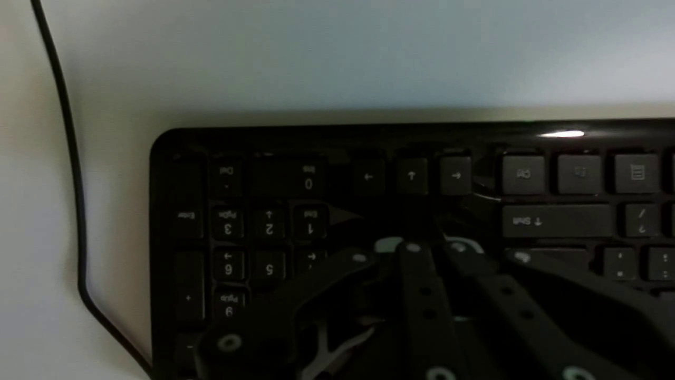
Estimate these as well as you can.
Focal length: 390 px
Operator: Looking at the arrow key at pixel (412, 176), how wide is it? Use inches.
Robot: My estimate is 0.5 in.
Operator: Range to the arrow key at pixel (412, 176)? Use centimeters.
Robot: About 17.2 cm from the camera.
